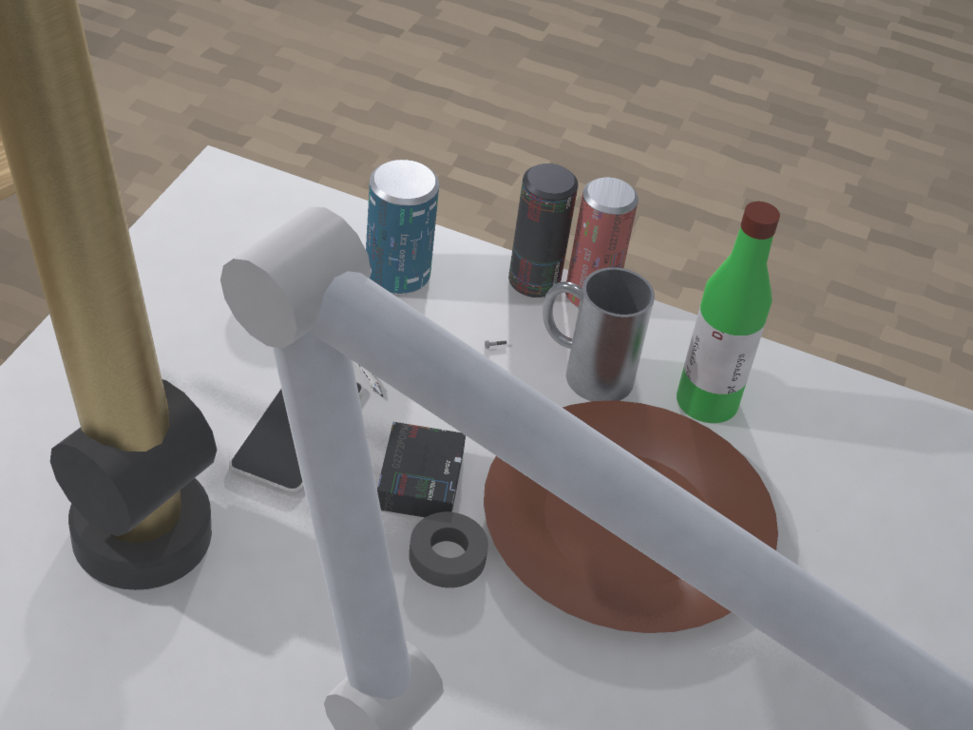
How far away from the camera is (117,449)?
115.5 cm

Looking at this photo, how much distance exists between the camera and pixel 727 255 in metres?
3.006

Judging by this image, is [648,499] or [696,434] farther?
[696,434]

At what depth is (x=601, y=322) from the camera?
136.9cm

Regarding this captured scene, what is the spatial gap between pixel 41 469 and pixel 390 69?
7.048ft

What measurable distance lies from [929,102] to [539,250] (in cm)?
223.4

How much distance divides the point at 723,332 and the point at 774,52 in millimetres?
2326

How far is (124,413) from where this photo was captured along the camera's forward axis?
1136 mm

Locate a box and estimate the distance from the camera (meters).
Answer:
(420, 470), 1.325 meters

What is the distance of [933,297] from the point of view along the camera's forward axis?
9.766 feet

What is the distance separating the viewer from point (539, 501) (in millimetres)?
1340

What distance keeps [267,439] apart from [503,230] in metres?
1.684

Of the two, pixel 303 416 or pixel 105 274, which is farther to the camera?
pixel 105 274

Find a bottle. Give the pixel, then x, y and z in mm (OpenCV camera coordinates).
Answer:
(730, 322), at (213, -37, 1343)

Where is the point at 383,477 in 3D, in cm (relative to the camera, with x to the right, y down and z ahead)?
(-8.8, 9.7, 131.5)

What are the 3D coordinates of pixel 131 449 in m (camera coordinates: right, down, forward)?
(-0.268, 0.063, 1.158)

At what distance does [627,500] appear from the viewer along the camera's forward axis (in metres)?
0.792

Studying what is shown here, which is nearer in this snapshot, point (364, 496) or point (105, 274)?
point (364, 496)

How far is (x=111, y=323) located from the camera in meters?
1.084
